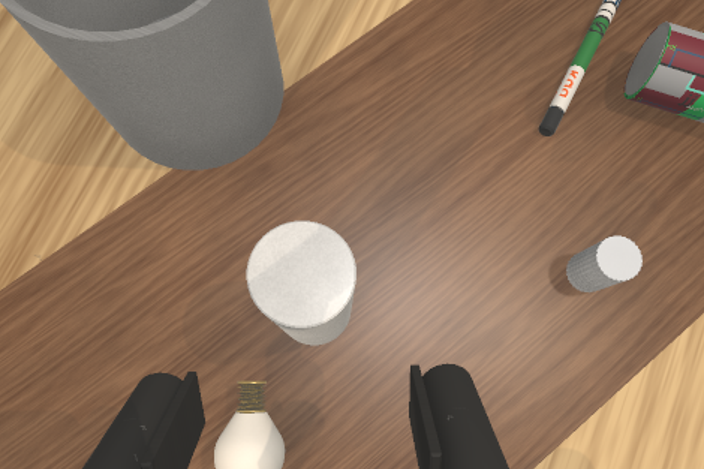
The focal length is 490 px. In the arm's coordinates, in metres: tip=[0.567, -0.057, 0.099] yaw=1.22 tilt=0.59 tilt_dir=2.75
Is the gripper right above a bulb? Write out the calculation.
Bulb: pixel (249, 442)
Where the gripper would land: (319, 387)
Offset right in the picture ≈ -0.024 m
Offset up in the picture ≈ -0.018 m
Picture right, in the arm's axes = (cos(yaw), sin(yaw)) = (cos(1.22), sin(1.22)) = (0.344, 0.939)
Picture up, in the arm's axes = (-sin(yaw), cos(yaw)) = (-0.939, 0.344)
Move = offset right × picture right + offset up × picture up = -0.024 × (0.344, 0.939) + (-0.018) × (-0.939, 0.344) = (0.009, -0.029) m
New position = tip + move = (0.567, -0.057) + (0.009, -0.029) = (0.576, -0.086) m
Distance to move = √(0.009² + (-0.029)²) = 0.030 m
Lined up (within 0.02 m)? 0.030 ≥ 0.02, so no
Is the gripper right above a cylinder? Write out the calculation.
Cylinder: pixel (303, 280)
Where the gripper would land: (319, 387)
Offset right in the picture ≈ -0.001 m
Offset up in the picture ≈ 0.032 m
Picture right, in the arm's axes = (cos(yaw), sin(yaw)) = (cos(1.22), sin(1.22)) = (0.344, 0.939)
Picture up, in the arm's axes = (-sin(yaw), cos(yaw)) = (-0.939, 0.344)
Move = offset right × picture right + offset up × picture up = -0.001 × (0.344, 0.939) + 0.032 × (-0.939, 0.344) = (-0.030, 0.010) m
New position = tip + move = (0.567, -0.057) + (-0.030, 0.010) = (0.537, -0.047) m
Distance to move = √((-0.030)² + 0.010²) = 0.032 m
Lined up (within 0.02 m)? 0.032 ≥ 0.02, so no
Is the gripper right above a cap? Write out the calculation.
Cap: pixel (604, 264)
Where the gripper would land: (319, 387)
Offset right in the picture ≈ 0.114 m
Offset up in the picture ≈ 0.045 m
Picture right, in the arm's axes = (cos(yaw), sin(yaw)) = (cos(1.22), sin(1.22)) = (0.344, 0.939)
Picture up, in the arm's axes = (-sin(yaw), cos(yaw)) = (-0.939, 0.344)
Move = offset right × picture right + offset up × picture up = 0.114 × (0.344, 0.939) + 0.045 × (-0.939, 0.344) = (-0.003, 0.123) m
New position = tip + move = (0.567, -0.057) + (-0.003, 0.123) = (0.564, 0.066) m
Distance to move = √((-0.003)² + 0.123²) = 0.123 m
Lined up (within 0.02 m)? 0.123 ≥ 0.02, so no
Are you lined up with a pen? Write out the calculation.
Pen: pixel (592, 41)
Where the gripper would land: (319, 387)
Offset right in the picture ≈ 0.133 m
Offset up in the picture ≈ 0.158 m
Picture right, in the arm's axes = (cos(yaw), sin(yaw)) = (cos(1.22), sin(1.22)) = (0.344, 0.939)
Picture up, in the arm's axes = (-sin(yaw), cos(yaw)) = (-0.939, 0.344)
Move = offset right × picture right + offset up × picture up = 0.133 × (0.344, 0.939) + 0.158 × (-0.939, 0.344) = (-0.103, 0.179) m
New position = tip + move = (0.567, -0.057) + (-0.103, 0.179) = (0.464, 0.122) m
Distance to move = √((-0.103)² + 0.179²) = 0.207 m
Lined up (within 0.02 m)? 0.207 ≥ 0.02, so no
